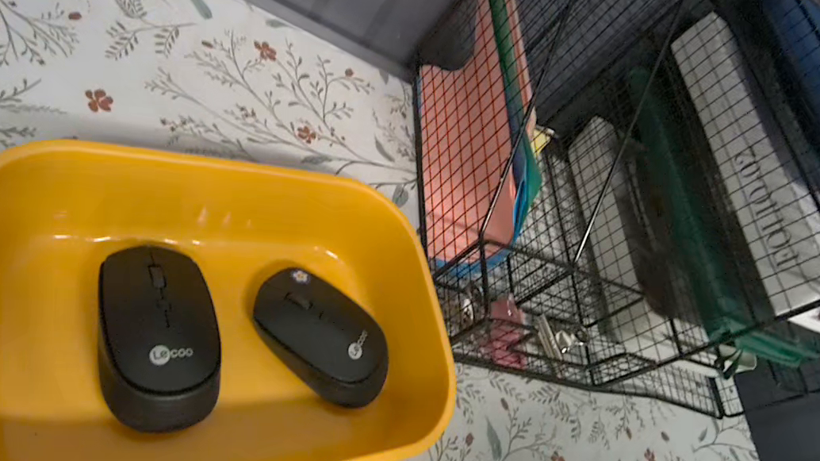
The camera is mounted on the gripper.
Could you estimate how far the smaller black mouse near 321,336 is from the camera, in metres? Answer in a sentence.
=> The range from the camera to the smaller black mouse near 321,336 is 0.324 metres.
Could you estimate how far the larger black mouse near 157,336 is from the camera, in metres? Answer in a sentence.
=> The range from the camera to the larger black mouse near 157,336 is 0.269 metres.
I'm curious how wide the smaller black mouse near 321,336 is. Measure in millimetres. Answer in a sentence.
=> To grasp the smaller black mouse near 321,336, the gripper must open about 55 millimetres.
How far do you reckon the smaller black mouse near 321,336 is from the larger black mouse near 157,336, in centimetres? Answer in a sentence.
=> Going straight from the smaller black mouse near 321,336 to the larger black mouse near 157,336 covers 9.4 centimetres.
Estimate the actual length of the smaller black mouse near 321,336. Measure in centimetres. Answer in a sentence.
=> Physically, the smaller black mouse near 321,336 is about 9.6 centimetres in length.
